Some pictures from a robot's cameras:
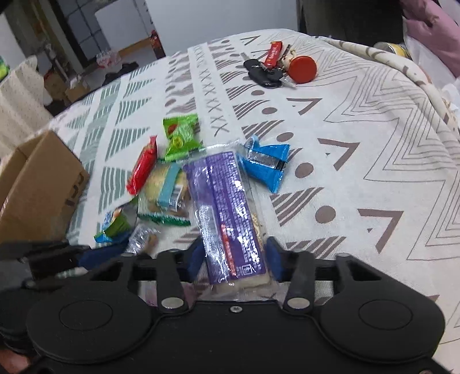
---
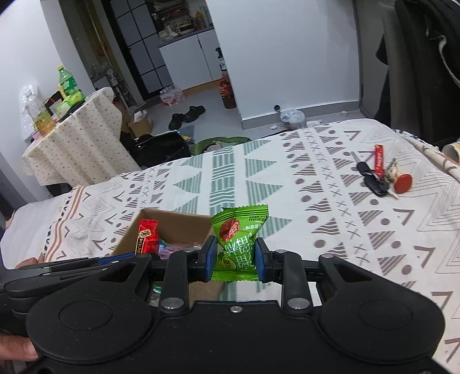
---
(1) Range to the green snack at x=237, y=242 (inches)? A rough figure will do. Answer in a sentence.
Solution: In camera coordinates, the green snack at x=237, y=242 has a depth of 5 in.
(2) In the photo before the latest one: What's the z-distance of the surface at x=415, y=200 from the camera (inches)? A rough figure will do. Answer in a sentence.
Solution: The scene depth at the surface at x=415, y=200 is 6 in.
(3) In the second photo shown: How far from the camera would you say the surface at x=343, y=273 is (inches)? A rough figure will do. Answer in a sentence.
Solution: Along the camera's viewing axis, the surface at x=343, y=273 is 3 in out.
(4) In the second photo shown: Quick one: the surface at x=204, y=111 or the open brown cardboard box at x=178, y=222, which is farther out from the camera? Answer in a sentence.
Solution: Ranking the open brown cardboard box at x=178, y=222 and the surface at x=204, y=111 by depth, the farther comes out as the surface at x=204, y=111.
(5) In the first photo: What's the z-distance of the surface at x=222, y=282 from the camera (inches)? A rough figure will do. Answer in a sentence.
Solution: The range from the camera to the surface at x=222, y=282 is 5 in.
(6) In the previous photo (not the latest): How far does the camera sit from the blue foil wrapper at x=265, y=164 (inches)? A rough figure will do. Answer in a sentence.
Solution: The distance from the camera to the blue foil wrapper at x=265, y=164 is 7 in.
